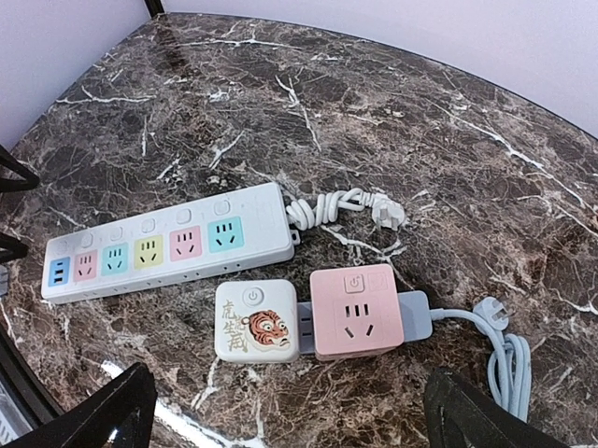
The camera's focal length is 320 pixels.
Prompt: Should the gripper move right or left so that it ends up farther from the plug seen at (491, 313)?
Response: Left

Prompt: Would you say the gripper sits to the left of the white tiger cube adapter seen at (257, 323)?
Response: No

Prompt: The white tiger cube adapter seen at (257, 323) doesn't move. Which way, right or left, does the pink cube adapter seen at (355, 310) need to travel in the image to reach it?
Response: Left

